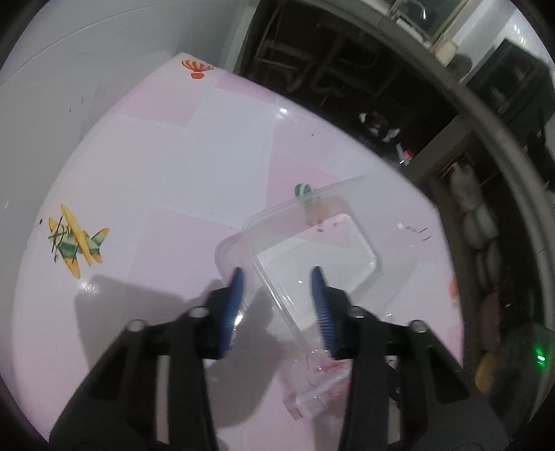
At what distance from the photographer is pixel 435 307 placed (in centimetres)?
22.9

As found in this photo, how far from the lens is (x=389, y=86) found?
2.988 ft

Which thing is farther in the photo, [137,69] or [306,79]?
[306,79]

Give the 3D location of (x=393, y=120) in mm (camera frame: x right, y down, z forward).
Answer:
(715, -631, 1081)

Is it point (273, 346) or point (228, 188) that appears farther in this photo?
point (228, 188)

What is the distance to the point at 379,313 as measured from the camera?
0.19m

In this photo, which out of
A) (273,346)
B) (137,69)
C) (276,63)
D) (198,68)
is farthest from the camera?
(276,63)

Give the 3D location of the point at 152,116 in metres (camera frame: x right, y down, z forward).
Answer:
(-0.154, -0.128, 0.202)

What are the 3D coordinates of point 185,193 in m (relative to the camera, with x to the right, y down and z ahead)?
(-0.084, -0.025, 0.177)

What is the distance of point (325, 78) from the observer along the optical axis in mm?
1014

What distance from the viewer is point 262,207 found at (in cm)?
20.0

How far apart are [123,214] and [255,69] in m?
1.37

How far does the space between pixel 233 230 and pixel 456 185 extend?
0.99m

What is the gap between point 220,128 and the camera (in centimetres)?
23.1

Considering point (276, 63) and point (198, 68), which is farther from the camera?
point (276, 63)

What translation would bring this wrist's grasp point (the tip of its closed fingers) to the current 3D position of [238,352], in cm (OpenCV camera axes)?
(-2.9, 6.2, 0.2)

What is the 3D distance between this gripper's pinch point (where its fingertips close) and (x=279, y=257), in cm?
5.2

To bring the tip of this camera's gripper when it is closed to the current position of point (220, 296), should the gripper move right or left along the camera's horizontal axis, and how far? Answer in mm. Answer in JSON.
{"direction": "left", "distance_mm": 27}

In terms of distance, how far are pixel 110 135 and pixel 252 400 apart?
291 mm

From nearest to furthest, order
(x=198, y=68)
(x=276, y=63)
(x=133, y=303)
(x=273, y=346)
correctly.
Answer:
(x=133, y=303) < (x=273, y=346) < (x=198, y=68) < (x=276, y=63)

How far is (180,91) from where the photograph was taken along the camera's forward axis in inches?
9.46

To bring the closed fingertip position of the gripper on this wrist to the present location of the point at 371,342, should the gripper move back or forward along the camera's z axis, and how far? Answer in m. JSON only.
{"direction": "back", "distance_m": 0.070}

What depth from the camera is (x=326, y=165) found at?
0.881 ft

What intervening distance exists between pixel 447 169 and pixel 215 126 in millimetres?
977

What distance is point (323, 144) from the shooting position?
11.42 inches

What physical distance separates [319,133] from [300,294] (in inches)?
9.40

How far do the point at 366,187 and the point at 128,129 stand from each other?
0.32 metres
